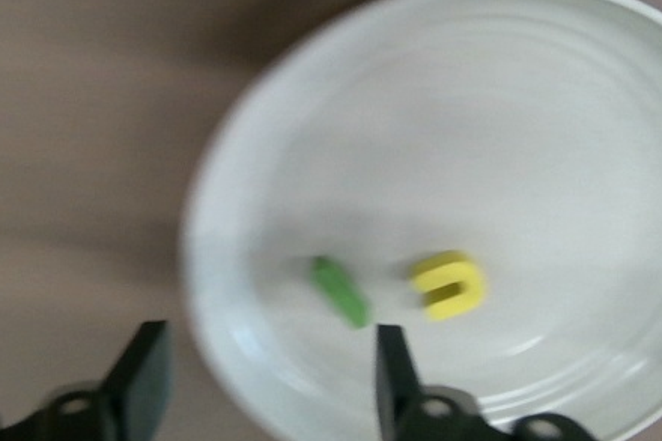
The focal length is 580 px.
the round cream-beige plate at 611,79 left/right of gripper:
Right.
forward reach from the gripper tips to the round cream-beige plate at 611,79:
3.7cm.
